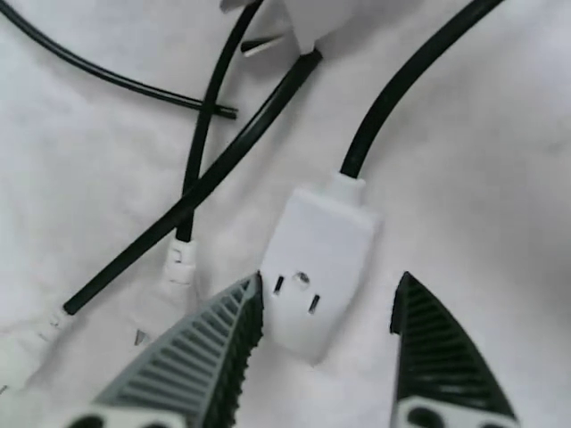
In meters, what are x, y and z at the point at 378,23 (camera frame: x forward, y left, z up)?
(0.104, -0.026, 0.047)

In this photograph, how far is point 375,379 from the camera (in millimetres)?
145

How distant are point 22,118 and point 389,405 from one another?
0.15 meters

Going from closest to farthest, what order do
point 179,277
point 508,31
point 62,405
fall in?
point 508,31, point 179,277, point 62,405

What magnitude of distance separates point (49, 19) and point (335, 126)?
0.08 meters

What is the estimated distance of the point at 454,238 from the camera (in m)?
0.12

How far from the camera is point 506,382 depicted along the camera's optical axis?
14.3cm

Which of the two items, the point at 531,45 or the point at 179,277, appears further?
the point at 179,277

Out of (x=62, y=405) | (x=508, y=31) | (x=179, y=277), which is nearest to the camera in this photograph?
(x=508, y=31)

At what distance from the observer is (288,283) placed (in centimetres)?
11.7

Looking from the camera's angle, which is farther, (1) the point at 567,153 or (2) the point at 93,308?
(2) the point at 93,308

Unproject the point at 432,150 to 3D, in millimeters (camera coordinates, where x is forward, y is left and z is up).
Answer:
(115, -44, 17)

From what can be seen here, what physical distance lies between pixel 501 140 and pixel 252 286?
8.1 cm

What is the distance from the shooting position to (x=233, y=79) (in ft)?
0.36

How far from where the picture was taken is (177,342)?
99mm

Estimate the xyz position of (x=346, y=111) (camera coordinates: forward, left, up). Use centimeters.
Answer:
(11.2, -1.9, 2.7)

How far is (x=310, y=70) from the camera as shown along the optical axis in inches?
4.23

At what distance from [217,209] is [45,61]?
0.201 ft

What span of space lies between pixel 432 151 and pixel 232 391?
8.2 cm

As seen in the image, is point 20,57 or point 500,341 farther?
point 500,341

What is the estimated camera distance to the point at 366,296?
0.13m

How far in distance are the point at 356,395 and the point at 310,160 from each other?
0.292 ft

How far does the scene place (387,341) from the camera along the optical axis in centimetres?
13.9
